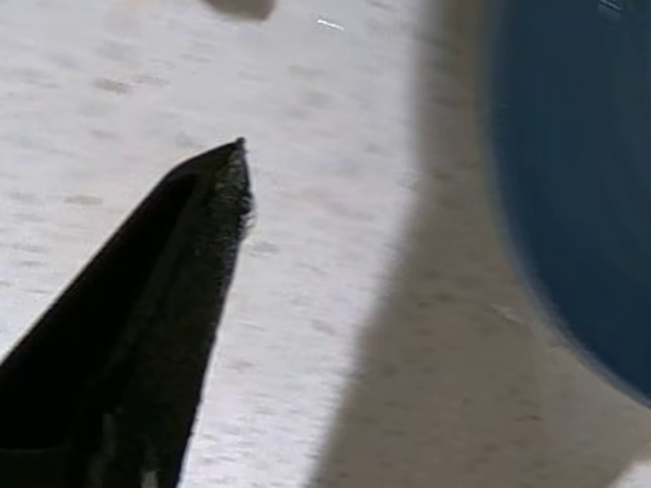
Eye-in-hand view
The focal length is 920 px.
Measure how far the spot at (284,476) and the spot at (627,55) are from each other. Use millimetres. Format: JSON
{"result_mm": 136}
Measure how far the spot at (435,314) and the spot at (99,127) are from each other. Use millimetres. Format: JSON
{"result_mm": 77}
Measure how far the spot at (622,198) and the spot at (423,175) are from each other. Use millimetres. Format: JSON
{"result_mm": 37}
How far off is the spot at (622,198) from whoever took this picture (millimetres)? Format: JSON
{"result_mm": 155}
